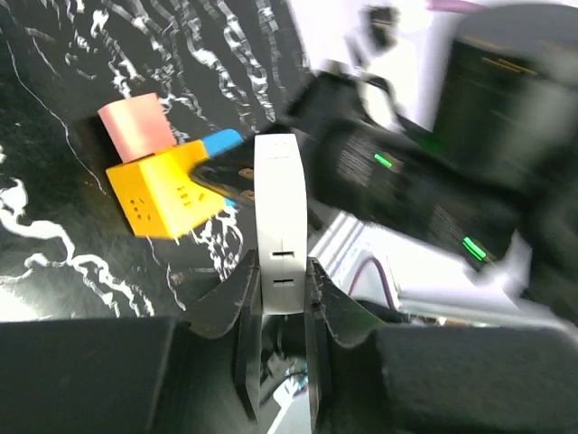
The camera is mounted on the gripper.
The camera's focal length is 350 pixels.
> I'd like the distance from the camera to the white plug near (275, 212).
11.8 cm
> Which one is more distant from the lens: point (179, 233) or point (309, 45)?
Point (309, 45)
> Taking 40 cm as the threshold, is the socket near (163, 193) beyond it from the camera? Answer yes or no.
No
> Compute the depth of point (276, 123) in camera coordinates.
24.0 cm
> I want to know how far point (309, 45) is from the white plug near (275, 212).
45.0 cm
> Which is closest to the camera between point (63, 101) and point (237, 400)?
Point (237, 400)
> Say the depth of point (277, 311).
13.7 cm
